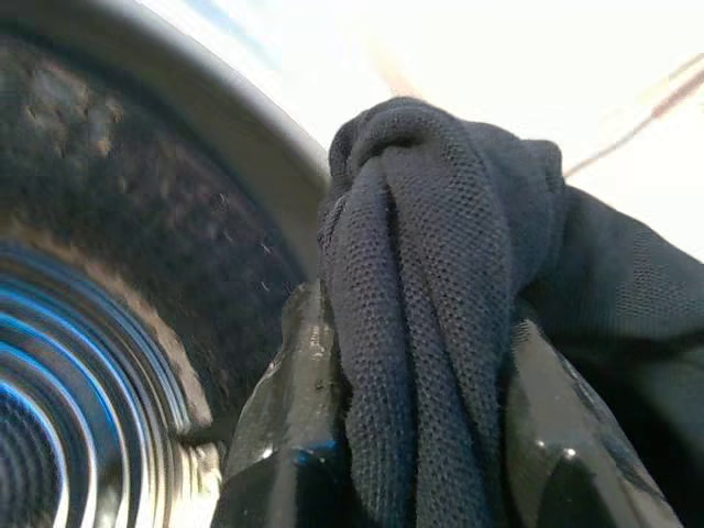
**Question:** Which is further into the scene, the spot at column 9, row 386 or the spot at column 516, row 144?
**Answer:** Probably the spot at column 9, row 386.

**Question:** between the spot at column 105, row 451 and the bunched black garment at column 428, row 286 which is further from camera
**Answer:** That would be the spot at column 105, row 451.

**Question:** Distance of the spot at column 483, row 312 relative to the bunched black garment at column 428, row 286?
**Answer:** Around 8 mm.

**Question:** Estimate, in the real 3D scene, the distance from the spot at column 9, row 386 to the spot at column 360, row 207.
**Answer:** ~621 mm

**Question:** Q: distance between the spot at column 516, row 144 and the spot at column 79, row 484?
**Answer:** About 649 mm apart.

**Question:** Of the spot at column 79, row 484 and the spot at column 360, row 207, which is a longer way from the camera?
**Answer:** The spot at column 79, row 484 is the farther one.

**Question:** The spot at column 421, row 200 is how far from the spot at column 105, row 451?
**Answer:** Somewhere around 617 mm.

